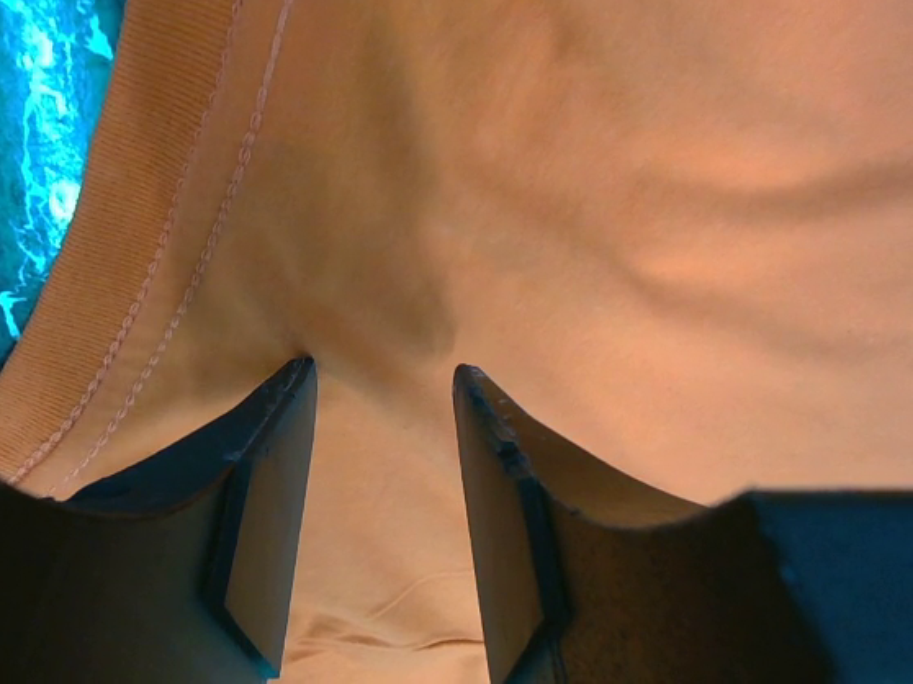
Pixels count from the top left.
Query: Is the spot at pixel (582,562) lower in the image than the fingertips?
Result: Yes.
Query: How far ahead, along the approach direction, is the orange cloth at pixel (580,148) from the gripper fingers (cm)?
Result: 3.3 cm forward.
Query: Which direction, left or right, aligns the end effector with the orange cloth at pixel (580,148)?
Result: Going by the photo, right.
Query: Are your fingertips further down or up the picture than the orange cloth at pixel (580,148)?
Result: The fingertips are further down in the picture.
